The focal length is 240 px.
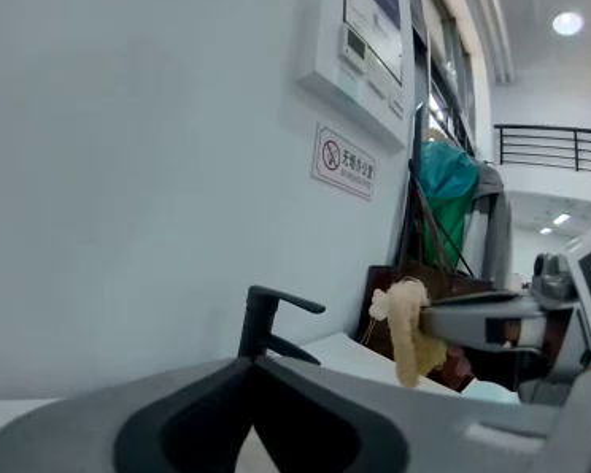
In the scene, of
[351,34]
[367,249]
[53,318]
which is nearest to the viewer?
[53,318]

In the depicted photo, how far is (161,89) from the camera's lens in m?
0.255

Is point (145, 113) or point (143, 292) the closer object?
point (145, 113)

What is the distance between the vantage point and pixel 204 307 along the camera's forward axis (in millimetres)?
347

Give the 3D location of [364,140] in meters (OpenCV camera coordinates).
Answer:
(0.184, -0.249, 0.606)

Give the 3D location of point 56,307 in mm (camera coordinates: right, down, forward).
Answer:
(-280, 85, 193)

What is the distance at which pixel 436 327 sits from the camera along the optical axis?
0.188 metres

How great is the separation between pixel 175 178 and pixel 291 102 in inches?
10.49

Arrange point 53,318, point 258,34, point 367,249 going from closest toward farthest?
point 53,318, point 258,34, point 367,249

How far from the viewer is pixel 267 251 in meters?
0.425

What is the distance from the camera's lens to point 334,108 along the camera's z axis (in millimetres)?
508

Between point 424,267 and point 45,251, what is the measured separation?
78.4cm

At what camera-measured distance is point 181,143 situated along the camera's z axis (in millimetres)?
289

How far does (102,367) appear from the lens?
0.237 m

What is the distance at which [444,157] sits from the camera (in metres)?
0.768

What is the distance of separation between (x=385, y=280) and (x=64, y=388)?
29.42 inches

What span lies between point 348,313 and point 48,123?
73.2 cm

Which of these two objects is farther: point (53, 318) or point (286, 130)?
point (286, 130)

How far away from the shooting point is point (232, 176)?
355 mm

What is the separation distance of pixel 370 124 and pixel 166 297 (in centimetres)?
59.5

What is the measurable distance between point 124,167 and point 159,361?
0.285 metres

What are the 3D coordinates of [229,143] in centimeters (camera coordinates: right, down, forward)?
(-9.7, -14.3, 34.2)

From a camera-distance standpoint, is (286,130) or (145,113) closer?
(145,113)
